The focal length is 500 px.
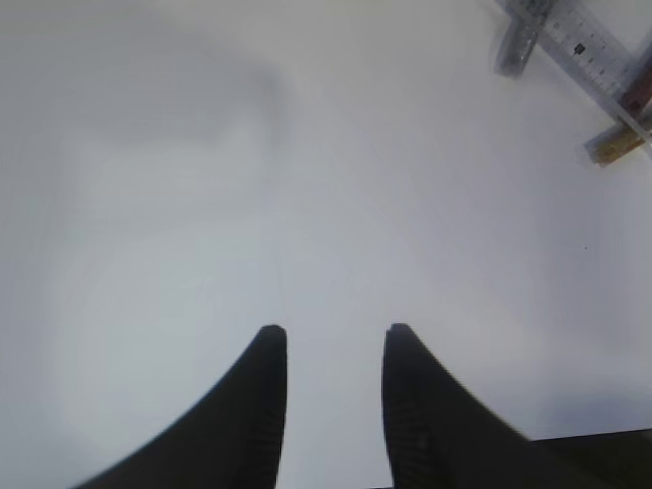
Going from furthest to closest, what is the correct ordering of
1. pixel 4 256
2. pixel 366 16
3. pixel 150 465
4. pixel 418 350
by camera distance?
pixel 4 256
pixel 366 16
pixel 418 350
pixel 150 465

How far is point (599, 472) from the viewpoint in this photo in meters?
0.362

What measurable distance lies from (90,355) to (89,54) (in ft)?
0.671

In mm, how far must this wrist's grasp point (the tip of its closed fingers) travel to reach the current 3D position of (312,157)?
230

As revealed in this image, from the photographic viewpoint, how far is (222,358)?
35.4 cm

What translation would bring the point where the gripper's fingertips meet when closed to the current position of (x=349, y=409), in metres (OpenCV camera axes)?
(0.014, 0.094, 0.239)

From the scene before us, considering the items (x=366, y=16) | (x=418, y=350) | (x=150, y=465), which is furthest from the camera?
(x=366, y=16)

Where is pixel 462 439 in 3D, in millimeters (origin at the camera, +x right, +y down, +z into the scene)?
(20, 31, 73)

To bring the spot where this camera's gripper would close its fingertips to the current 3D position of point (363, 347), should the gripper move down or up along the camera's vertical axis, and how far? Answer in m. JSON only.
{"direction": "down", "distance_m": 0.049}

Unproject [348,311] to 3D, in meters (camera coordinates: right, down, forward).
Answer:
(0.016, 0.058, 0.349)

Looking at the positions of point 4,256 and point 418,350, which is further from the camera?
point 4,256

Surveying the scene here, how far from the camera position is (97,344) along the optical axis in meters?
0.355

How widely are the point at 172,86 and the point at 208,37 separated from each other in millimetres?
39

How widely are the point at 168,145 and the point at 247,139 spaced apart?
0.053 m

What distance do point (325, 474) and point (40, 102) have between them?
1.065 ft

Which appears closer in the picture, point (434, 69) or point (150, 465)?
point (150, 465)

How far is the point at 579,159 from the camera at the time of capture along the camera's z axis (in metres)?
0.331

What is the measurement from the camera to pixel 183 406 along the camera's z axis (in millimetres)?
360

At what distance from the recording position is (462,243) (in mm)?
341

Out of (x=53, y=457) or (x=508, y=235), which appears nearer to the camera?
(x=508, y=235)

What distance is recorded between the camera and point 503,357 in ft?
1.155

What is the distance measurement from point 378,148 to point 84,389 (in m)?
0.268

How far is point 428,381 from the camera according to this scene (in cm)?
9.0

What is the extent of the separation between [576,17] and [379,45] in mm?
124

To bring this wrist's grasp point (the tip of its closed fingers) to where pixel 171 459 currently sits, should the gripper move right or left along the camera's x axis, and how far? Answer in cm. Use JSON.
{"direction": "left", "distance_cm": 2.3}

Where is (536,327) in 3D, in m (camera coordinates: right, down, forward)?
(0.145, 0.069, 0.349)

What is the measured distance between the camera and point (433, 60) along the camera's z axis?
1.066 feet
